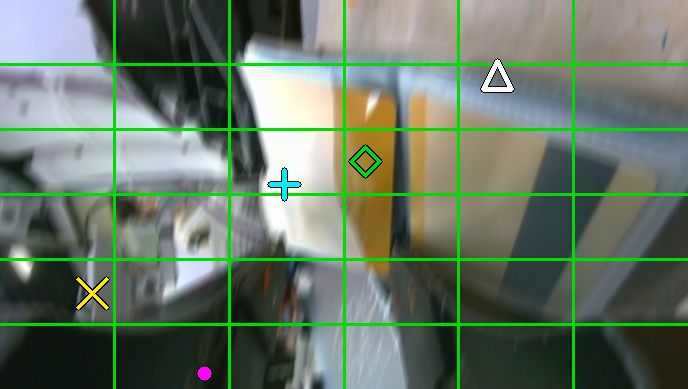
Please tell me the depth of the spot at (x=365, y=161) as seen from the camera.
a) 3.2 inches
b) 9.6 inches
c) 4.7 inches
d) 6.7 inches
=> c
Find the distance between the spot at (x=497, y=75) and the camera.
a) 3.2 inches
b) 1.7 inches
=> a
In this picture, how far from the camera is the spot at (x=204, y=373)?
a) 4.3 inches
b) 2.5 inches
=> b
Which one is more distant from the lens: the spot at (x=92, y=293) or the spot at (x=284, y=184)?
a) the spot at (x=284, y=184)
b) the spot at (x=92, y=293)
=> b
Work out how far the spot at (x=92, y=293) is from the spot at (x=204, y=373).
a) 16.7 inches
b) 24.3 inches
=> b
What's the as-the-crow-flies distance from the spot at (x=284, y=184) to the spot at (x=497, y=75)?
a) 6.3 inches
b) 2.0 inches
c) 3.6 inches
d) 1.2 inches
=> c
